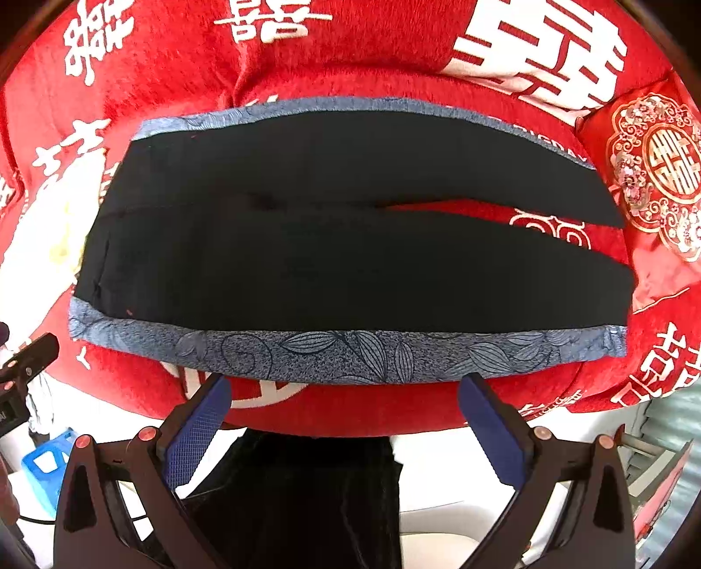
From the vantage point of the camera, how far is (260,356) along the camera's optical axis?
0.802 feet

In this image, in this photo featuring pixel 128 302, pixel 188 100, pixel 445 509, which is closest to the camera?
pixel 128 302

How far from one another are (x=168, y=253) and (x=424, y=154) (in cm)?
31.5

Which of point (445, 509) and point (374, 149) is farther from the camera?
point (445, 509)

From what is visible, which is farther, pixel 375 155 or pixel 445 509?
pixel 445 509

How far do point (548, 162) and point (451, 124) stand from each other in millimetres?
165

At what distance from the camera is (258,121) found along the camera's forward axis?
29.8cm

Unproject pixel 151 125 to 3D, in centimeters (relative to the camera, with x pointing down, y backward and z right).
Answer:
(-28.1, -28.7, -31.6)

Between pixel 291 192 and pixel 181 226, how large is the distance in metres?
0.135

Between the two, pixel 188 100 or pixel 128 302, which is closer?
pixel 128 302

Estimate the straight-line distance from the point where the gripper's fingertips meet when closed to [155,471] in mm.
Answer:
98

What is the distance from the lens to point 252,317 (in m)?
0.243

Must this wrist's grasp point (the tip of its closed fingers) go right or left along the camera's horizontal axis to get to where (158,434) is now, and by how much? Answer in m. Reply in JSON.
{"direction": "left", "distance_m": 0.062}

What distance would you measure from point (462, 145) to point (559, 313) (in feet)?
0.778

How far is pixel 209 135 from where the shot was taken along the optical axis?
0.294 metres

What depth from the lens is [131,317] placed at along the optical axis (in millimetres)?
236

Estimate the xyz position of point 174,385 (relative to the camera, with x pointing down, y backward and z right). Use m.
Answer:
(0.106, -0.265, -0.205)

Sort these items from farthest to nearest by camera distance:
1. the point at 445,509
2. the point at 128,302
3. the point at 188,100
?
1. the point at 445,509
2. the point at 188,100
3. the point at 128,302

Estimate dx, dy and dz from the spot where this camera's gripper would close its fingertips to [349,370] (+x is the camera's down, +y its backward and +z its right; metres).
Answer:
(0.033, -0.118, 0.003)

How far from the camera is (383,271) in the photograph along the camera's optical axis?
9.85 inches

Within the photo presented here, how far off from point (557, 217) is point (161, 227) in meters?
0.501

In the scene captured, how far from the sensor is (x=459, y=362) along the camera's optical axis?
0.246m

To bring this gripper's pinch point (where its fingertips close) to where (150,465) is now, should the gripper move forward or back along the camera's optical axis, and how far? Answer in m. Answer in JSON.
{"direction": "back", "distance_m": 0.079}

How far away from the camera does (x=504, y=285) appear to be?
0.247 meters

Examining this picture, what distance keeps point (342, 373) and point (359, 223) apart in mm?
145

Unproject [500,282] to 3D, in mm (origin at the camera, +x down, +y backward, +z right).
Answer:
(-15, -247, 163)

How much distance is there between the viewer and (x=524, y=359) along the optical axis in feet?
0.782
